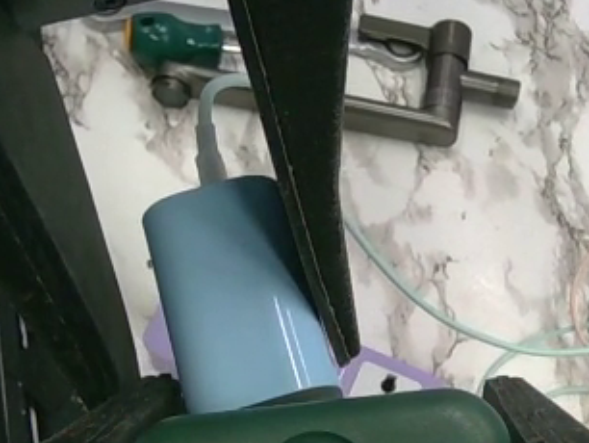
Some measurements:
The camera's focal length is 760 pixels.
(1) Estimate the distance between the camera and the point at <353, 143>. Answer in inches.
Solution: Roughly 19.6 in.
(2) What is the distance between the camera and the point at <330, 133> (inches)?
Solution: Its depth is about 4.5 in.
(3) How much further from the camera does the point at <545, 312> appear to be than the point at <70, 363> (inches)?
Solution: The point at <545, 312> is farther by 12.5 in.
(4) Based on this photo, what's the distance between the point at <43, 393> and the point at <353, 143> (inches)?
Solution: roughly 9.5 in
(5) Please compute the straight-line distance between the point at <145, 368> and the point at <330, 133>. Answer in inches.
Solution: approx 12.8 in
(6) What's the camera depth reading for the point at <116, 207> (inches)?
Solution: Roughly 18.3 in from the viewpoint.
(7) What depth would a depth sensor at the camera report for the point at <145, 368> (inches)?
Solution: 16.4 in from the camera.
